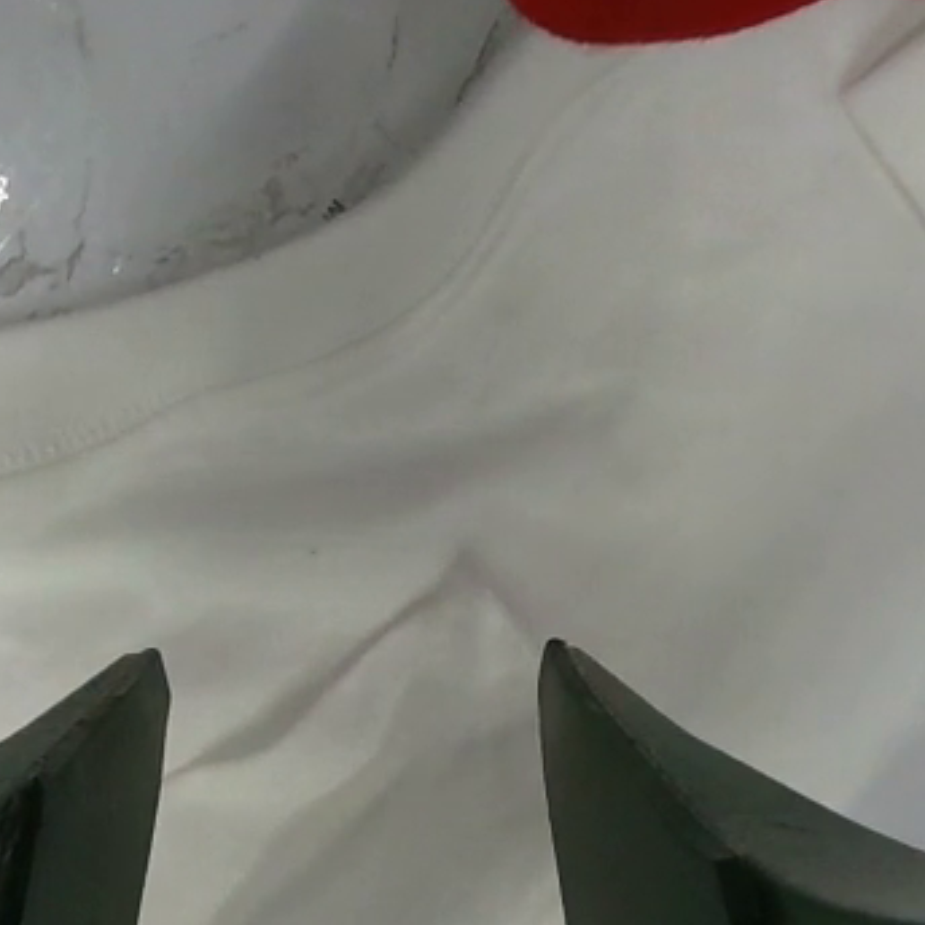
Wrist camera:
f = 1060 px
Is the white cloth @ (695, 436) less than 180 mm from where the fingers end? Yes.
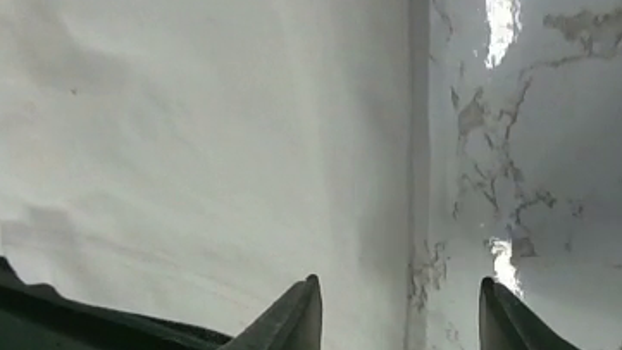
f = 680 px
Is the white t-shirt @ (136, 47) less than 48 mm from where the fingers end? No.
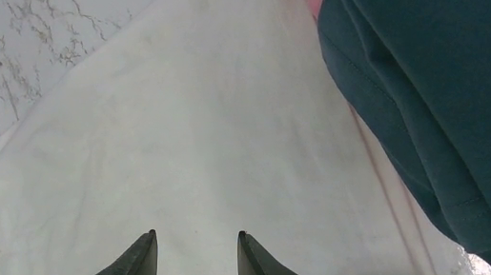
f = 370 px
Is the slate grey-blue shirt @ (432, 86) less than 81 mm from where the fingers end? No.
